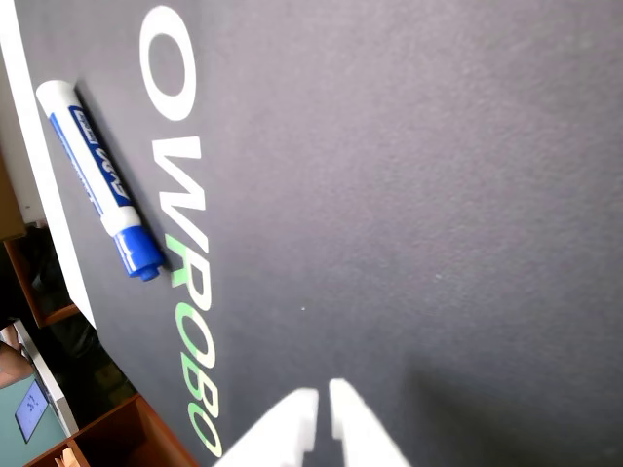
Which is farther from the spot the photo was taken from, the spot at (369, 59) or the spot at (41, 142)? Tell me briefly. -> The spot at (41, 142) is further.
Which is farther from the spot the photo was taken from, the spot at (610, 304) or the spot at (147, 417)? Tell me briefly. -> The spot at (147, 417) is further.
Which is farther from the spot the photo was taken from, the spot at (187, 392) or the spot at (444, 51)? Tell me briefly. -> The spot at (187, 392) is further.
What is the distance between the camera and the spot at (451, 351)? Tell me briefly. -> Roughly 3.3 inches from the viewpoint.
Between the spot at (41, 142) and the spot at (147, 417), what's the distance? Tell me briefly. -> That's roughly 48.7 inches.
